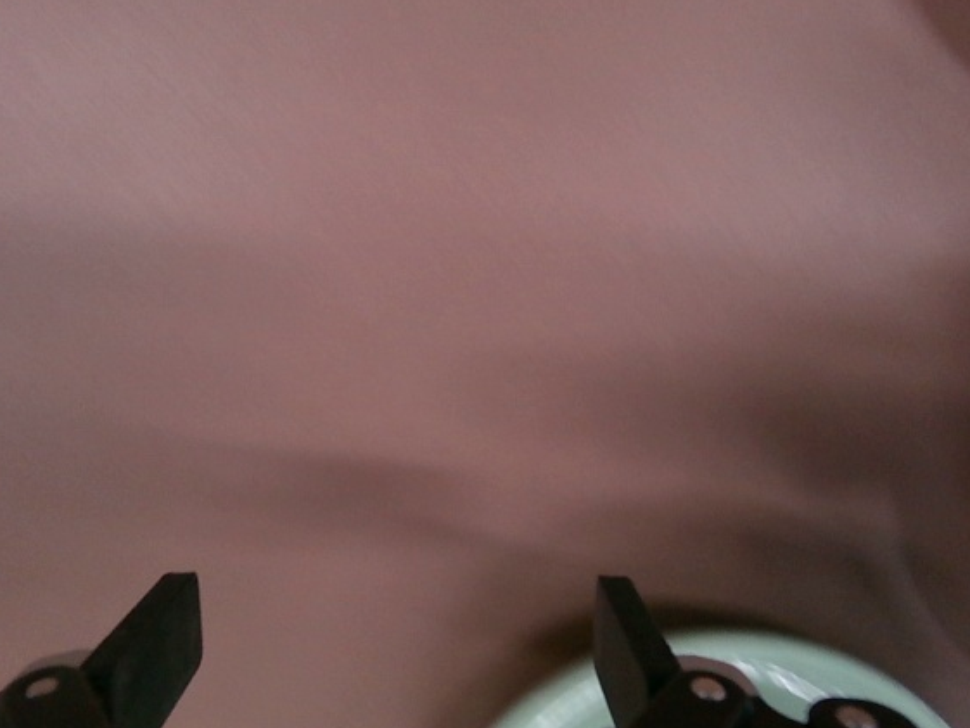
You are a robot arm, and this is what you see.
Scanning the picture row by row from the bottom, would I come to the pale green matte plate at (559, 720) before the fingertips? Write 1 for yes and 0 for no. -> 1
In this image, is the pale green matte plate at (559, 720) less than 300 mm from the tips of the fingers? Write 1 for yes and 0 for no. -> 1
